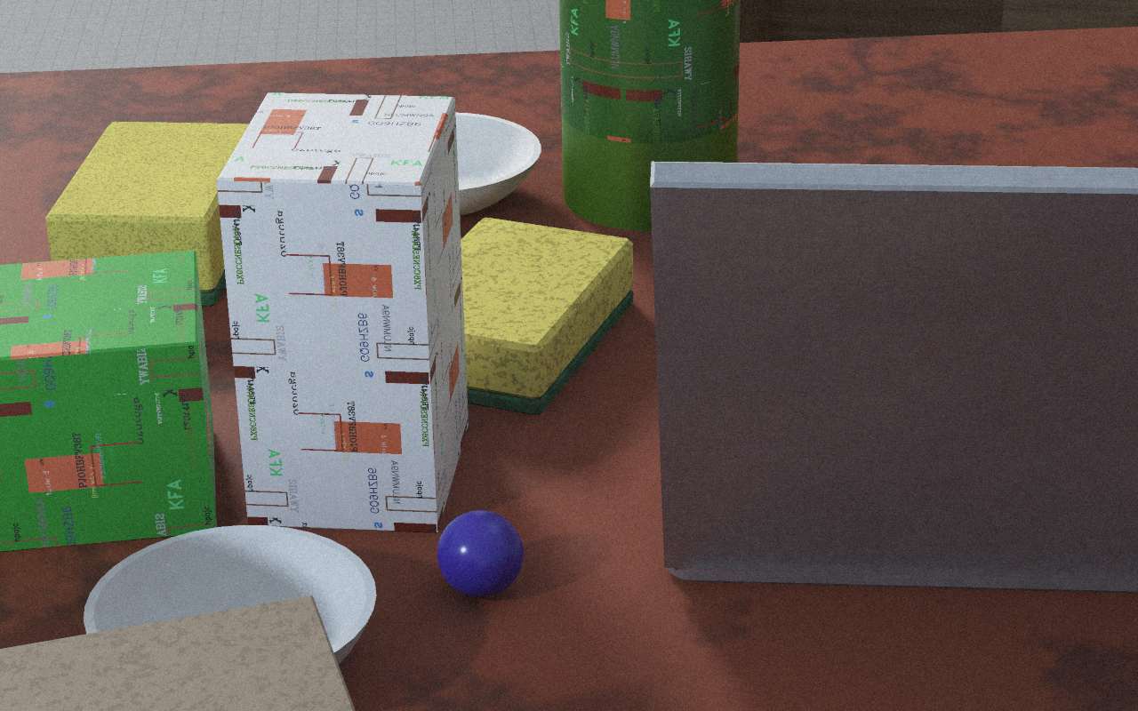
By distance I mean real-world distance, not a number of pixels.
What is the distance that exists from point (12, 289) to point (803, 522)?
27.9 centimetres

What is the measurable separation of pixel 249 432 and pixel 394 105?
0.392 ft

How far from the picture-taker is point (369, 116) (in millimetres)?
795

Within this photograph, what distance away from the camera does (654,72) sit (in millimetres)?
985

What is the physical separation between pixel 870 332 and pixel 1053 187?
7.8cm

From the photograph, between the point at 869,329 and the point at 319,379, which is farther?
the point at 319,379

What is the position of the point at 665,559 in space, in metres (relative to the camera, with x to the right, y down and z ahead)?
(0.031, 0.065, 0.766)

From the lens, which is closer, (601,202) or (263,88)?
(601,202)

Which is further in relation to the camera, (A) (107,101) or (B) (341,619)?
(A) (107,101)

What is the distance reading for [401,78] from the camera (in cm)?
118.3

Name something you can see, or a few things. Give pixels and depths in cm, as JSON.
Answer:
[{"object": "box", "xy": [347, 309], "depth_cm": 76.8}, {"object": "sponge", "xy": [148, 196], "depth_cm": 96.2}]

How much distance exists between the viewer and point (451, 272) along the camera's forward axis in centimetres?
81.5

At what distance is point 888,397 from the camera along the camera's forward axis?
26.57 inches

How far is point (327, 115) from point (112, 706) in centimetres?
25.6

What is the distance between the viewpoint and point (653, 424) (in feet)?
2.850

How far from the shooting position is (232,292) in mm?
769

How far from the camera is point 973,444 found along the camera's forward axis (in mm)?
694

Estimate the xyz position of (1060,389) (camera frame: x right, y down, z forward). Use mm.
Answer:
(136, 9, 666)
